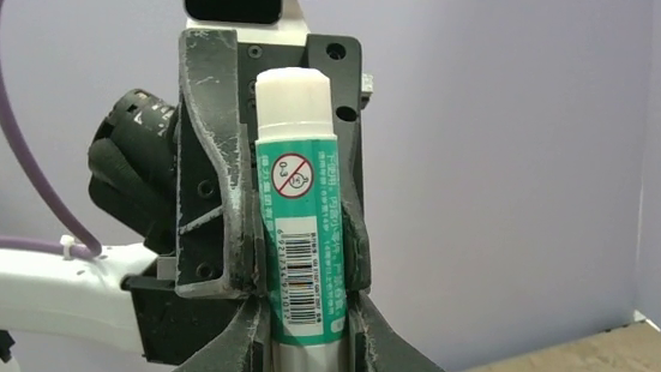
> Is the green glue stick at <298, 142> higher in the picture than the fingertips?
Yes.
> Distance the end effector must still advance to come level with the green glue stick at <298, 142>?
16 millimetres.
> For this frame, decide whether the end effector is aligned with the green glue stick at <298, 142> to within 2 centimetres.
No.
